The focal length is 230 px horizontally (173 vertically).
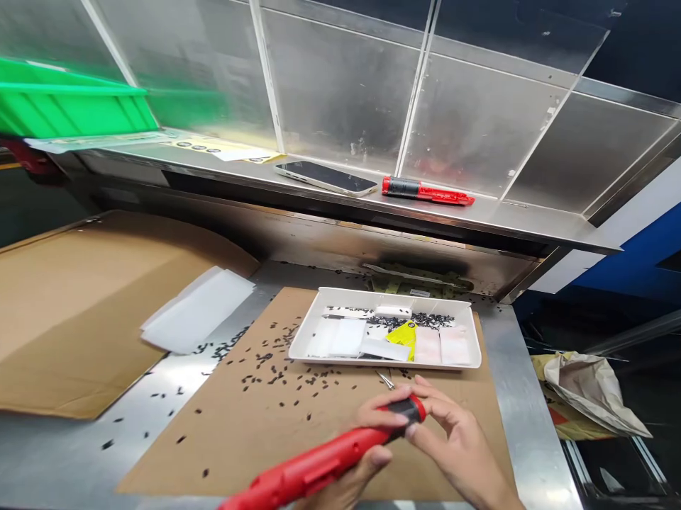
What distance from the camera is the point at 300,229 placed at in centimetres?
66.8

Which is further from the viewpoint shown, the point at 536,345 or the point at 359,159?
the point at 536,345

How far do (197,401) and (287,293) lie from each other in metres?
0.300

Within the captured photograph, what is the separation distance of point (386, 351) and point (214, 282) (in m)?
0.456

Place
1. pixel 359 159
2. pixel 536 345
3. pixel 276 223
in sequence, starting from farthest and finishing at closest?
pixel 536 345, pixel 276 223, pixel 359 159

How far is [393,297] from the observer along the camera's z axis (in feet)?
1.832

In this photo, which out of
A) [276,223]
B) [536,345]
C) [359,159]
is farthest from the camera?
[536,345]

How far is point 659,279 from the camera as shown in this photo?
46.3 centimetres

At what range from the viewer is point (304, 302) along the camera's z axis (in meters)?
0.680

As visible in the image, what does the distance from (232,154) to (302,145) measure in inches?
4.39

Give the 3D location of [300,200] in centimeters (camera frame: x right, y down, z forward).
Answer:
(-8.4, -16.7, 60.4)

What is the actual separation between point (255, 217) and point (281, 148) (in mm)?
263

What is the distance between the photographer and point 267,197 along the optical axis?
62.9 cm

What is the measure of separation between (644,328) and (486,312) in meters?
0.548

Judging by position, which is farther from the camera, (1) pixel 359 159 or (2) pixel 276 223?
(2) pixel 276 223

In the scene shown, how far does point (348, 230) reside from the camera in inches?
24.04

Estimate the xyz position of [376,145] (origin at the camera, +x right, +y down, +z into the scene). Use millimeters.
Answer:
(63, -257, 411)

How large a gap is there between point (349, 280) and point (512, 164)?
58.1 centimetres

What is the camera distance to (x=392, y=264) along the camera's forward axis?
655mm

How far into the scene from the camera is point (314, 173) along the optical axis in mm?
500

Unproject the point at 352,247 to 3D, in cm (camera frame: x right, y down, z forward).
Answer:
(3.4, -2.5, 65.8)

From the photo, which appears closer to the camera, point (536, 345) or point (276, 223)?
point (276, 223)

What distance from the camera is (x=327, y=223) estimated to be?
622mm
